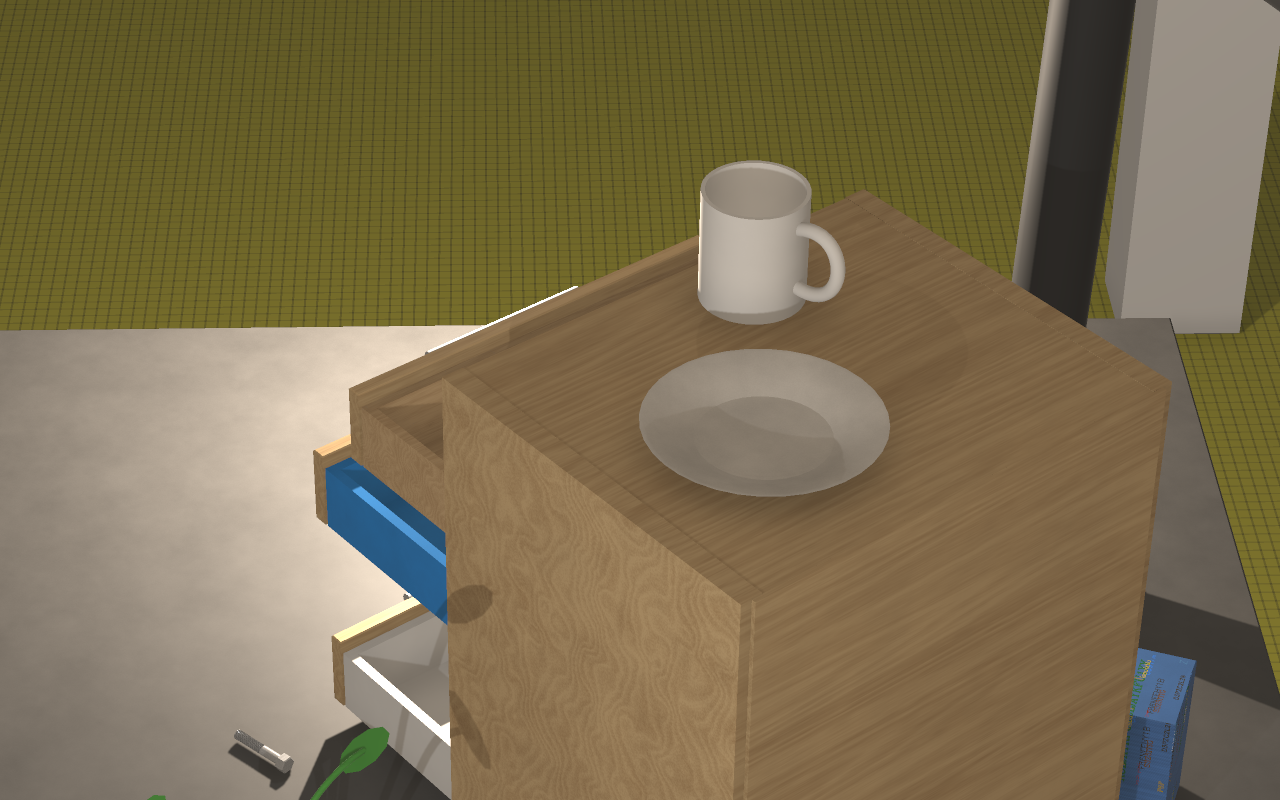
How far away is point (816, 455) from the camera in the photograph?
2.225 metres

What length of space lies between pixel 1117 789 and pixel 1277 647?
4.560 feet

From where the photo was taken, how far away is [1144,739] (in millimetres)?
2518

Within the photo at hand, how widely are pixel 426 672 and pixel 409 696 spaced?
31mm

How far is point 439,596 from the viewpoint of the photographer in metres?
2.477

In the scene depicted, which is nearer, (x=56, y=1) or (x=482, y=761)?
(x=482, y=761)

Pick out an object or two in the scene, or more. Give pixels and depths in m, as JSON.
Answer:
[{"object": "mug", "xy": [760, 244], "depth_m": 2.313}]

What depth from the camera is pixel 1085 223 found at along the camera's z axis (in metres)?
2.593

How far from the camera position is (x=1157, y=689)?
2.534 meters

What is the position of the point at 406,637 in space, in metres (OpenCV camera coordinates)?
(-0.180, 0.183, 2.662)

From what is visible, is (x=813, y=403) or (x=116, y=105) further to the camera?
(x=116, y=105)

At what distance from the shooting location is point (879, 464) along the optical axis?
87.58 inches

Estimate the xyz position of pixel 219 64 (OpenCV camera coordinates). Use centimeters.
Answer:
(-59.1, -47.2, 486.1)

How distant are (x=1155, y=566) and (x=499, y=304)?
1.668 m

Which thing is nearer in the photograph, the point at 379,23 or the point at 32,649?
the point at 32,649

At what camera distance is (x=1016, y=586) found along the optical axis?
2291mm

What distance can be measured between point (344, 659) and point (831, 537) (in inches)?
23.56

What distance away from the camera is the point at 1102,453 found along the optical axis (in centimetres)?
228.2
